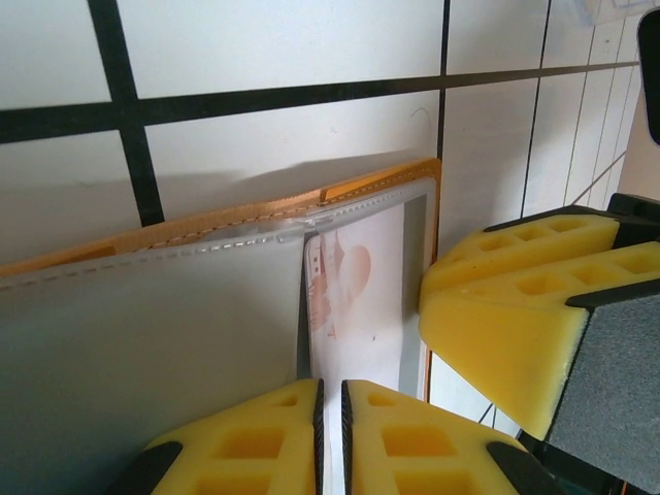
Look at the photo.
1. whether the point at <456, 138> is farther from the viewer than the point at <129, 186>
yes
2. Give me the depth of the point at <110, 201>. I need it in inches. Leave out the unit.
2.4
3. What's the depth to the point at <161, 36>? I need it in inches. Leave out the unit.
2.4
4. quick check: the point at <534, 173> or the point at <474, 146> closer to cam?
point at <474, 146>
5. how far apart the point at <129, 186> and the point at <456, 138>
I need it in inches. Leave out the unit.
4.5
